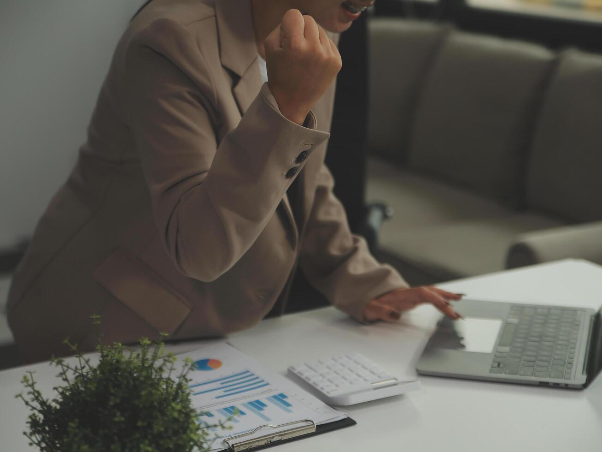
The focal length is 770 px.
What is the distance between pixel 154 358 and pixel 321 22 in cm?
56

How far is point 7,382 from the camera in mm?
993

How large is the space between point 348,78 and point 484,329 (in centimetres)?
93

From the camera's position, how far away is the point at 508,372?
1.03 m

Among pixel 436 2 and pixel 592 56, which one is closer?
pixel 592 56

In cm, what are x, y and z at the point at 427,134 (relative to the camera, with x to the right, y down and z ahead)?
(53, -39, 326)

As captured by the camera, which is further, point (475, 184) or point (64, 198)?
point (475, 184)

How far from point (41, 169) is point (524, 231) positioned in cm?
178

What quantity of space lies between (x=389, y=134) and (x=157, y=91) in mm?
2672

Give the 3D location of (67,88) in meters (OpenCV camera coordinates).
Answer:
(-0.81, -0.48, 2.67)

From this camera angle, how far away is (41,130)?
277 centimetres

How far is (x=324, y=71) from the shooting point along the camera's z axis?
819 mm

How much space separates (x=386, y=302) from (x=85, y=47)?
1.76 metres

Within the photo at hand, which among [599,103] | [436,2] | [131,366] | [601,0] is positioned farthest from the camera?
[436,2]

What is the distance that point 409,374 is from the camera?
3.44 feet

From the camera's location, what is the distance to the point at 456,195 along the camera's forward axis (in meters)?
3.09

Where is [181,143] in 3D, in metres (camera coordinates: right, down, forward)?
(-0.14, -0.10, 0.92)

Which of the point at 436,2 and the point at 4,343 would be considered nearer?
the point at 4,343

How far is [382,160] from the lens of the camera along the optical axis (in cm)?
366

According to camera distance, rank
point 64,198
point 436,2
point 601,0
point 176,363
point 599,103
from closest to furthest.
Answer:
1. point 176,363
2. point 64,198
3. point 599,103
4. point 601,0
5. point 436,2

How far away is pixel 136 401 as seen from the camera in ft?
1.97

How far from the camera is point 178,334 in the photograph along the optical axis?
3.66ft

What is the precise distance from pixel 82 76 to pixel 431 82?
4.76 ft
